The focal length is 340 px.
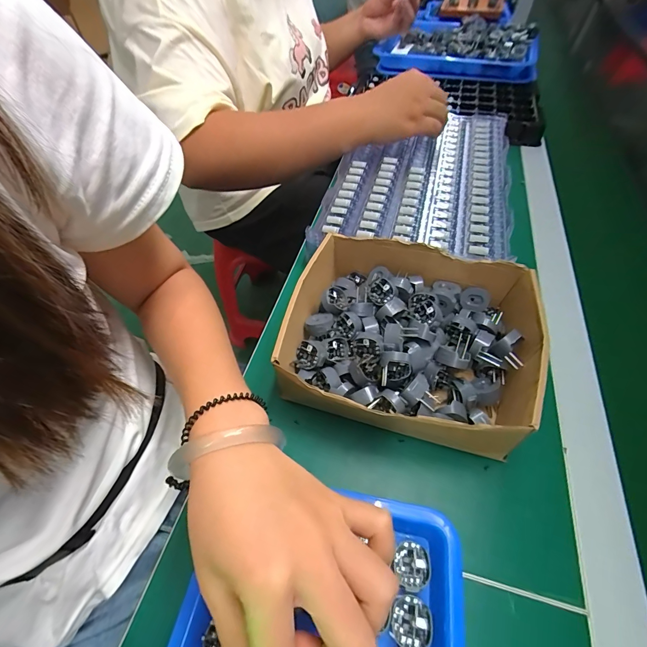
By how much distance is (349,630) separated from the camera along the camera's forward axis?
14.0cm

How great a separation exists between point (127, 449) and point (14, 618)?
0.16 meters

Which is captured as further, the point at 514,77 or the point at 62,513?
the point at 514,77

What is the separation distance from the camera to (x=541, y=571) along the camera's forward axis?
242mm

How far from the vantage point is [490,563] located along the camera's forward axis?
24.6 cm

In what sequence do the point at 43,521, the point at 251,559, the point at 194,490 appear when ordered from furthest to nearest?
the point at 43,521 → the point at 194,490 → the point at 251,559

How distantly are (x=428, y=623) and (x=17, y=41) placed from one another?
1.196 feet

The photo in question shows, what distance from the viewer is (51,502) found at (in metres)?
0.23

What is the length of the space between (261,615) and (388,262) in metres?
0.32

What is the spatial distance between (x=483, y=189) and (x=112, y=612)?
616 millimetres

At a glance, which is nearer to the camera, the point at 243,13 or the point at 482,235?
the point at 482,235

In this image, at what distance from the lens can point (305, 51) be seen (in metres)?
0.61

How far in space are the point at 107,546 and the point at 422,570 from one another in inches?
9.72

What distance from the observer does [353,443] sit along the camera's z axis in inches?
12.02

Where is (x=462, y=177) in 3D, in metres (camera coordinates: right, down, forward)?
(0.195, -0.205, 0.476)

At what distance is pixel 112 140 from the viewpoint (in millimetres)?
171

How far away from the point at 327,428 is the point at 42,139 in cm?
27.1

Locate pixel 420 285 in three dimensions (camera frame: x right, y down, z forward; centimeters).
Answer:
(9.9, -3.9, 34.5)

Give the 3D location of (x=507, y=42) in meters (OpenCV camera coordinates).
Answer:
(0.365, -0.556, 0.672)

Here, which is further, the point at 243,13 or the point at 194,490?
the point at 243,13

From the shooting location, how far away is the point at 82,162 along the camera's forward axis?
0.521 ft

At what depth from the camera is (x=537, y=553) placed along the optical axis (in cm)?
25.0

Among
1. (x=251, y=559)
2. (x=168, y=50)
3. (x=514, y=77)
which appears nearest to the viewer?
(x=251, y=559)
